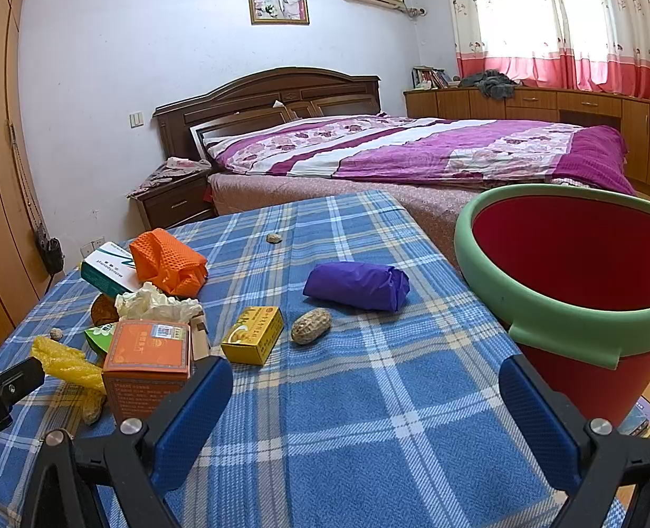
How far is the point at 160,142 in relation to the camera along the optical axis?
71.53 inches

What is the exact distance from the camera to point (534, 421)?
0.070 meters

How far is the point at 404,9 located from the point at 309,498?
4.117m

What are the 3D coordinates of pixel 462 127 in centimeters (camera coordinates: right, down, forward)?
(75.8, -77.8, 159.8)

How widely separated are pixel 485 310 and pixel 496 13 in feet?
11.950

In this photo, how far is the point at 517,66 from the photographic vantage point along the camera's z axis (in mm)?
2392

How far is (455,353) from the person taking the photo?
16.9 centimetres

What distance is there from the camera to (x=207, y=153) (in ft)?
6.180

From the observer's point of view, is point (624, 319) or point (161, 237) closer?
point (624, 319)

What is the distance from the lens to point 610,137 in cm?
103.1

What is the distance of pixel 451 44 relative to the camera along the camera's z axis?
110.18 inches

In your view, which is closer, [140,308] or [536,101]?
[140,308]

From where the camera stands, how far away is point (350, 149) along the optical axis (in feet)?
4.721

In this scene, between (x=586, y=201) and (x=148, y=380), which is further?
(x=586, y=201)

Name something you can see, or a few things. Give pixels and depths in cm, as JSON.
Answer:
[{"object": "orange carton", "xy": [148, 369], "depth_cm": 12.4}, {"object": "purple crumpled bag", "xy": [358, 286], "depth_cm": 21.7}, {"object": "small yellow box", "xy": [252, 335], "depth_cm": 19.3}, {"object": "peanut", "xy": [312, 325], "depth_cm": 20.1}]

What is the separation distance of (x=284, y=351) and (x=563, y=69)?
3.375 metres

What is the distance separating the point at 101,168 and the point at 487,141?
2.081 m

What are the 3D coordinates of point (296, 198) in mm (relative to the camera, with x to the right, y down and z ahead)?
(-104, -236, 1152)
